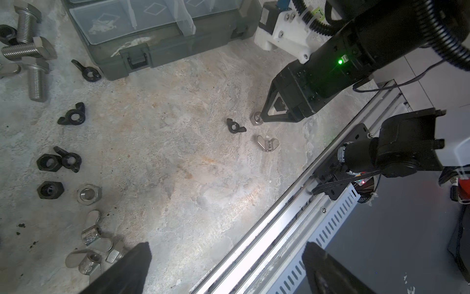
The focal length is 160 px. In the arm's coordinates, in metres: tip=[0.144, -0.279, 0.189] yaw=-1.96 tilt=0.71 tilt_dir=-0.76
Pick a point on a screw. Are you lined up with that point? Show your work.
Screw: at (38, 49)
Where the gripper would land, going straight down: (191, 211)
Error right in the picture ≈ -0.213 m
Error up in the picture ≈ 0.210 m
Picture right, in the arm's axes = (cos(yaw), sin(yaw)) = (cos(-1.96), sin(-1.96)) = (-0.379, -0.925)
Picture up, in the arm's axes = (-sin(yaw), cos(yaw)) = (0.925, -0.379)
Move = error right × picture right + error up × picture up = -0.213 × (-0.379, -0.925) + 0.210 × (0.925, -0.379) = (0.275, 0.117) m
Goal = tip + move = (0.144, -0.279) + (0.275, 0.117) = (0.419, -0.162) m
Length of the move = √(0.275² + 0.117²) = 0.299 m
Lined up (within 0.02 m)? 0.299 ≥ 0.02, so no
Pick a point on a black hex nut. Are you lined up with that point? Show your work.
Black hex nut: at (51, 189)
Where the gripper would land, going straight down: (191, 211)
Error right in the picture ≈ -0.184 m
Error up in the picture ≈ 0.036 m
Picture right, in the arm's axes = (cos(yaw), sin(yaw)) = (cos(-1.96), sin(-1.96)) = (-0.379, -0.925)
Picture up, in the arm's axes = (-sin(yaw), cos(yaw)) = (0.925, -0.379)
Move = error right × picture right + error up × picture up = -0.184 × (-0.379, -0.925) + 0.036 × (0.925, -0.379) = (0.103, 0.157) m
Goal = tip + move = (0.144, -0.279) + (0.103, 0.157) = (0.247, -0.122) m
Length of the move = √(0.103² + 0.157²) = 0.188 m
Lined up (within 0.02 m)? 0.188 ≥ 0.02, so no
